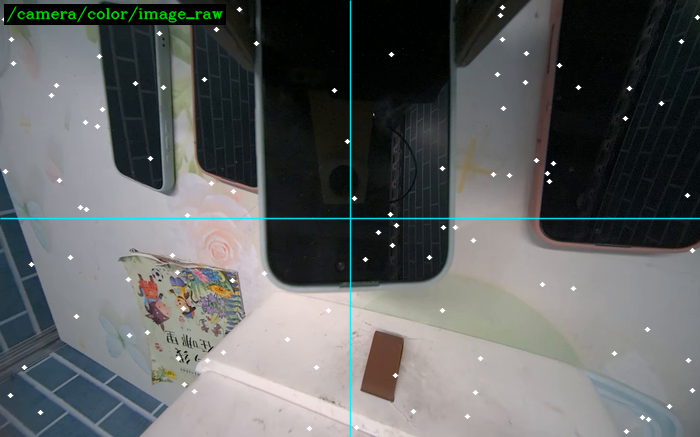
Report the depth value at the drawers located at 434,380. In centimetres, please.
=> 15.2
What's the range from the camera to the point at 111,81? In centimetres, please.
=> 22.5
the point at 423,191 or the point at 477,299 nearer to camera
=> point at 423,191
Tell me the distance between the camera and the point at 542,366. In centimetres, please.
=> 16.0
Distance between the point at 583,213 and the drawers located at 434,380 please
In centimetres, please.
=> 12.4
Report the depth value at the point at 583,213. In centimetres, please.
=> 13.4
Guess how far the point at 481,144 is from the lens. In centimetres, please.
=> 14.7
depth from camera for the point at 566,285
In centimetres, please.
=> 15.1
